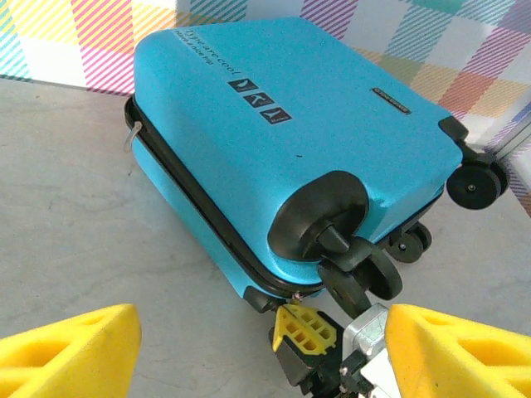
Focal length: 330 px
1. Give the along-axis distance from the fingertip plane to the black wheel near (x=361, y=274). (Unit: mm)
That'd be 136 mm.
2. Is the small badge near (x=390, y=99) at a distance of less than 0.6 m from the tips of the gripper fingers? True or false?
true
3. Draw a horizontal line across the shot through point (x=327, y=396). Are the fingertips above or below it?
The fingertips appear above point (x=327, y=396) in the shot.
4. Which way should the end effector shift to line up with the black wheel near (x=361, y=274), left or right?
Pretty sure it's right.
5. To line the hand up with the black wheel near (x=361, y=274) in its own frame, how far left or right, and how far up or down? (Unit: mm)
Move 79 mm right and 92 mm down.
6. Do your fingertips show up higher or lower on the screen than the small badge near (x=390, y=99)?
The fingertips are lower in the photo.
